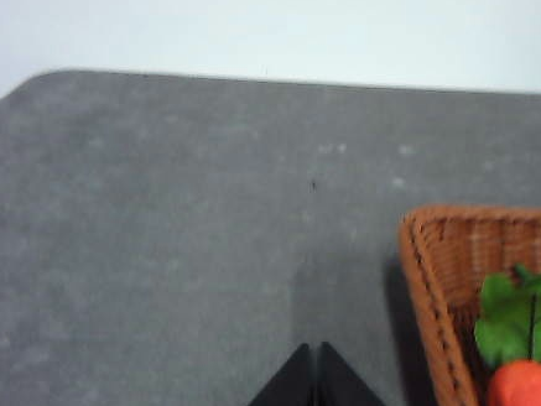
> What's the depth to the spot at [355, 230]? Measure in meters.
0.444 meters
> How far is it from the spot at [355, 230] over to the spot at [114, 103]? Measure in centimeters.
35.8 centimeters
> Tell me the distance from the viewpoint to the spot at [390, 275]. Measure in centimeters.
39.4 centimeters
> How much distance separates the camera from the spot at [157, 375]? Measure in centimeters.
31.5 centimeters
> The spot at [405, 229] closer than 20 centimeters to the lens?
no
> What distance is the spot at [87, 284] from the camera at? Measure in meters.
0.383 meters
